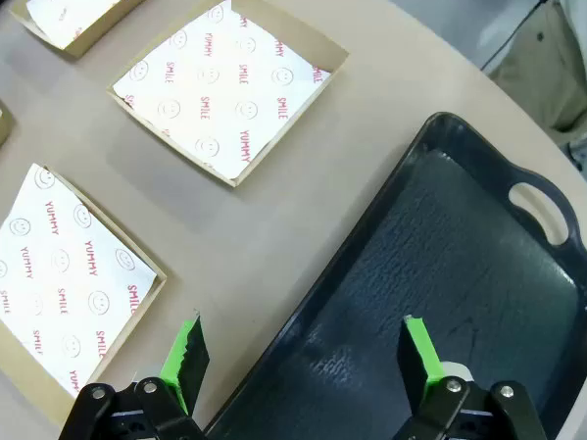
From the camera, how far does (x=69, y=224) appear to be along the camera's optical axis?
0.229 meters

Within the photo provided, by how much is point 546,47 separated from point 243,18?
49.5 cm

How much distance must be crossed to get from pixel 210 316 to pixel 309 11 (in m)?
0.278

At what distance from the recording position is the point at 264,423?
0.221m

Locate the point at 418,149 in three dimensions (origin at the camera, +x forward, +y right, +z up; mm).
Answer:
(262, 97, 55)

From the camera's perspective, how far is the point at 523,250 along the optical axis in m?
0.275

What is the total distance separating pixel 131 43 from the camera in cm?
26.7

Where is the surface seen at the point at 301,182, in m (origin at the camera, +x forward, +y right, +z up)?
(0.262, 0.006, 0.028)

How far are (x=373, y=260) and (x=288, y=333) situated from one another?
8.2 centimetres

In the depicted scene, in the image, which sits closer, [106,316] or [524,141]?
[106,316]

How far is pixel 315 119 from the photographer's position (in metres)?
0.274

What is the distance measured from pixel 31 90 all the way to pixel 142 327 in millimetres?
236

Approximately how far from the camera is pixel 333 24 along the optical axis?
0.295 metres

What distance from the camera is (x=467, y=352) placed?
0.249 metres

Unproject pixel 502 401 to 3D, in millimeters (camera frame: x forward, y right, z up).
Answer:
(76, 57, -49)

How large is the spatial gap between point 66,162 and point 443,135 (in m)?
0.307

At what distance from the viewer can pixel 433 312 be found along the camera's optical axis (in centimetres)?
25.2

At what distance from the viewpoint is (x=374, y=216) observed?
245 millimetres

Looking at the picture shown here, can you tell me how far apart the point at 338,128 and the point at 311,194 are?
0.059 meters

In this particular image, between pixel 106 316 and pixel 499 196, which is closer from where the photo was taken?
pixel 106 316

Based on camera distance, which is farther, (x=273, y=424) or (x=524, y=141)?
(x=524, y=141)
